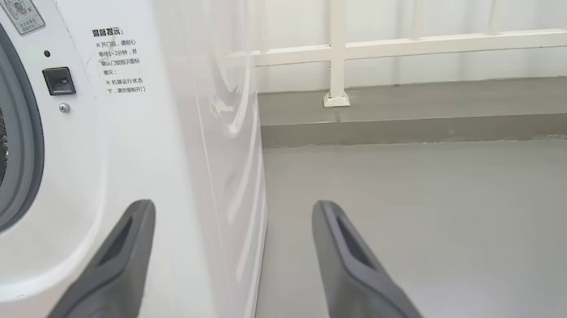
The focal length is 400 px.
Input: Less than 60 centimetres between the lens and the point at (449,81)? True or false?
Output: False.
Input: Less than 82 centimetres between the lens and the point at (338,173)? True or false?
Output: False.
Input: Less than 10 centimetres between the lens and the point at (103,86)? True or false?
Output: False.
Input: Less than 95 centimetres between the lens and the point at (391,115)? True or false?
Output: False.
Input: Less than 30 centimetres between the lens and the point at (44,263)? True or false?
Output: False.
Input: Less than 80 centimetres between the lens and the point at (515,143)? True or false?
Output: False.
